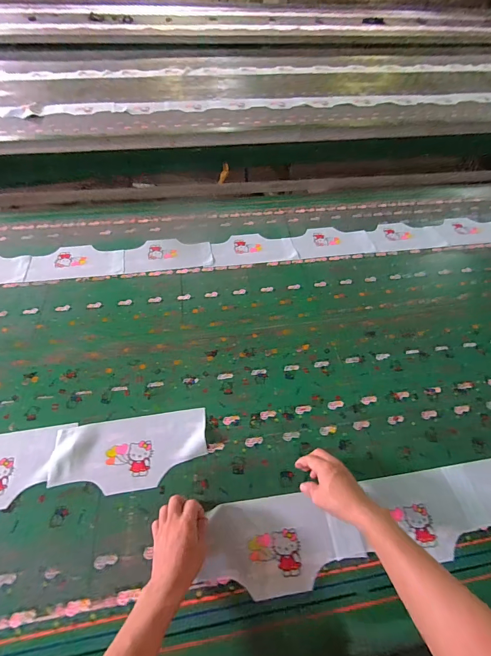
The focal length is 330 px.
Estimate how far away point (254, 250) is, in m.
1.005
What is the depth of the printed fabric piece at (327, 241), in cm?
104.2
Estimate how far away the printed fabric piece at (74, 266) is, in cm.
94.6
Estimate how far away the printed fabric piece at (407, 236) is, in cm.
107.0
